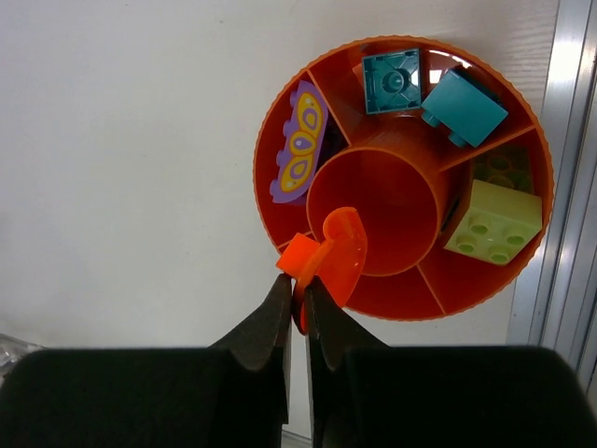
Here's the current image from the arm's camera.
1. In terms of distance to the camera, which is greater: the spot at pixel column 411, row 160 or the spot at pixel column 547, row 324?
the spot at pixel column 547, row 324
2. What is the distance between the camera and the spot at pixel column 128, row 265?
about 447 millimetres
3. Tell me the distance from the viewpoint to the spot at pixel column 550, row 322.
about 278 millimetres
